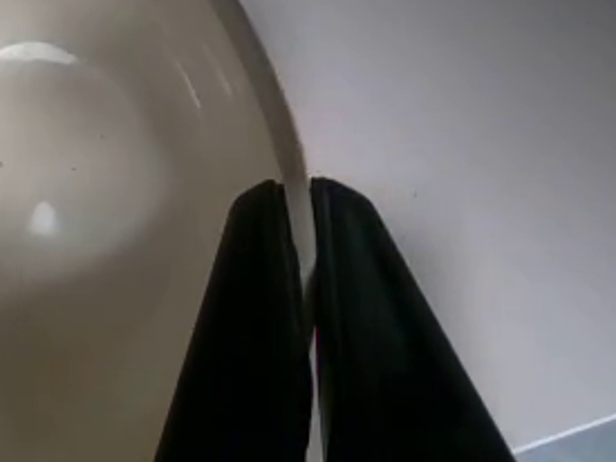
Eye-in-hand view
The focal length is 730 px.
### What is the distance between the camera and pixel [556, 149]? No need to be exact. Write numbers in words.
seventeen centimetres

### How far apart are pixel [104, 52] and pixel [605, 30] in real space, point to point? No need to be exact. Write numbers in words.
eleven centimetres

### what depth is pixel [572, 411] at
No need to be exact. Write numbers in words.
sixteen centimetres

### Is it more than 10 centimetres from the camera to pixel [435, 200]?
yes

### Say the depth of pixel [507, 131]. No need to be exact. Write numbers in words.
seventeen centimetres

